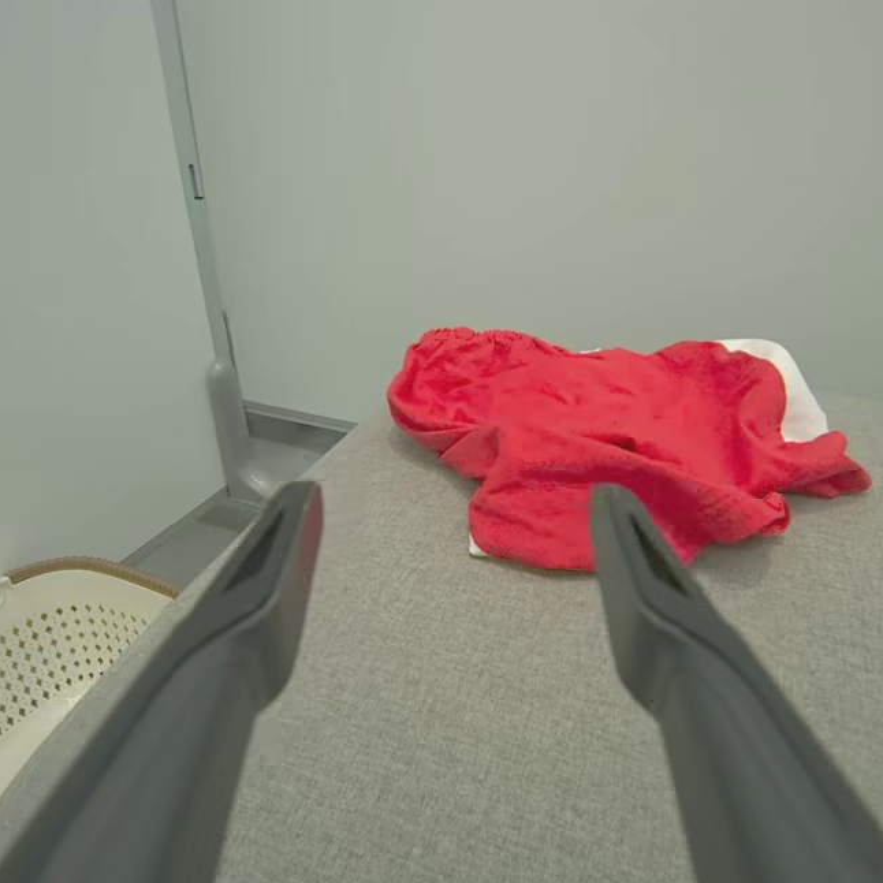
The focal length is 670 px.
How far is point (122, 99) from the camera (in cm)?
58.7
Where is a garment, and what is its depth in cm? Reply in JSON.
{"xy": [614, 435], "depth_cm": 31.6}
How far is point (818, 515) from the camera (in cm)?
32.6
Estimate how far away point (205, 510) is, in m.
0.837
